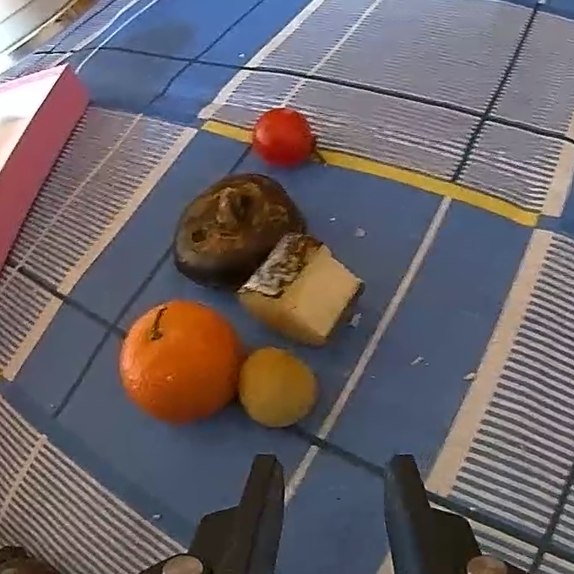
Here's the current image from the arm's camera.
Is the width of the small yellow fruit at x=275, y=380 over 0.4in?
A: No
B: Yes
B
To get the small red fruit at x=284, y=139 onto the small yellow fruit at x=275, y=380, is the required image direction down or up?
A: up
B: down
B
